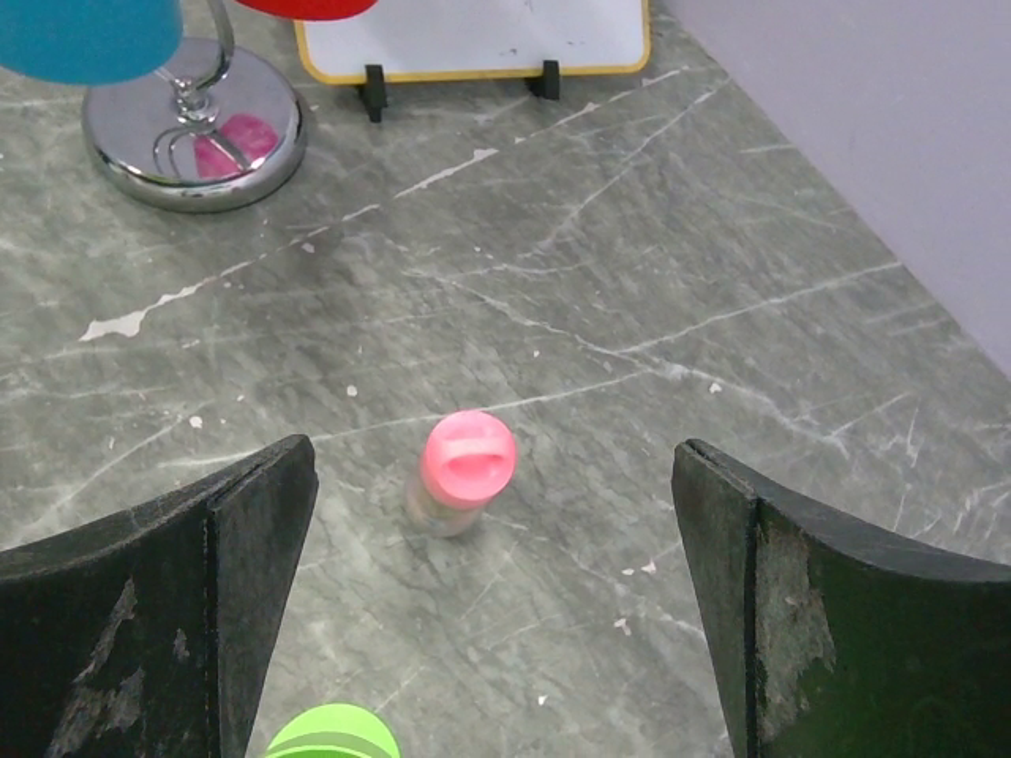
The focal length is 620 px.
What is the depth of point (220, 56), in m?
0.38
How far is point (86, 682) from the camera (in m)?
0.07
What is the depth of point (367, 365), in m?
0.41
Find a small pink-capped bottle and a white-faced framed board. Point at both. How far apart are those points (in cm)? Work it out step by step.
Small pink-capped bottle: pixel (468, 458), depth ≈ 27.3 cm
White-faced framed board: pixel (422, 40), depth ≈ 48.0 cm
Gap in the image plane ≈ 30.2 cm
Depth gap = 48.0 − 27.3 = 20.7 cm
Straight-line distance = √(gap in the image plane² + depth gap²) = √(30.2² + 20.7²) = 36.6 cm
